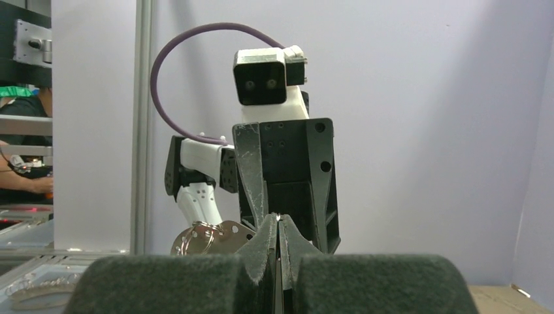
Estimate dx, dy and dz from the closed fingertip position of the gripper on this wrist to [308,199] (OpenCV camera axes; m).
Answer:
(0.024, -0.004, 0.091)

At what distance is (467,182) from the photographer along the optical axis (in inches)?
30.65

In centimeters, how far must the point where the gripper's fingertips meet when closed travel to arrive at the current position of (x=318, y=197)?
6.2

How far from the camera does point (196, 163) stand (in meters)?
0.501

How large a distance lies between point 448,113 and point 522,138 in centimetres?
23.2

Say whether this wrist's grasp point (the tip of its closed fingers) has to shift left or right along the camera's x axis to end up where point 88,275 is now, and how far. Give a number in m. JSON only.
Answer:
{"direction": "left", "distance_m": 0.021}

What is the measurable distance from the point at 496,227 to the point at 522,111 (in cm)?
33.2

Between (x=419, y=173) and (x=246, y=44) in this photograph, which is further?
(x=419, y=173)

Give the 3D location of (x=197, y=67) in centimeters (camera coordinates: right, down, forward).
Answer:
(-21.2, -23.3, 71.1)

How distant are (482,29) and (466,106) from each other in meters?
0.207

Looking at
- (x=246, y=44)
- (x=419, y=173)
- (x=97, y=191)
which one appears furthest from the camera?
(x=97, y=191)

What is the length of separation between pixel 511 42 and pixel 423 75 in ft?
0.857

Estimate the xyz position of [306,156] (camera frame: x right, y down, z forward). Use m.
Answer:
(0.020, -0.004, 0.234)

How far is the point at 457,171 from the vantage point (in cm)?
77.4

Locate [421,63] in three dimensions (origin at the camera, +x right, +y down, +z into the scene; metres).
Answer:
(0.365, -0.253, 0.739)

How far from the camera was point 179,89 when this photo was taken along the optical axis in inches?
28.08

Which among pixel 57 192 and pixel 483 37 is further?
pixel 57 192

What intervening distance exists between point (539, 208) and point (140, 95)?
1.068 meters

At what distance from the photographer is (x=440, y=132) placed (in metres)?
0.760

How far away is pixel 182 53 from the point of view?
706 mm

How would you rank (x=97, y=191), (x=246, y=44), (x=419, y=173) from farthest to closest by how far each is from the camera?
(x=97, y=191) > (x=419, y=173) > (x=246, y=44)

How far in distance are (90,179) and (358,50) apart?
85.1 cm

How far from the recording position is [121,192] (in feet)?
2.759

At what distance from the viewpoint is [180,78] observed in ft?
2.332

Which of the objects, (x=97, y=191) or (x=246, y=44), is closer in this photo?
(x=246, y=44)

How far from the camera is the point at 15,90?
0.939 meters

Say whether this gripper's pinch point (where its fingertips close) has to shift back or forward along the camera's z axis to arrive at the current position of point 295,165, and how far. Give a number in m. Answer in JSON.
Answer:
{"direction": "forward", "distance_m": 0.089}
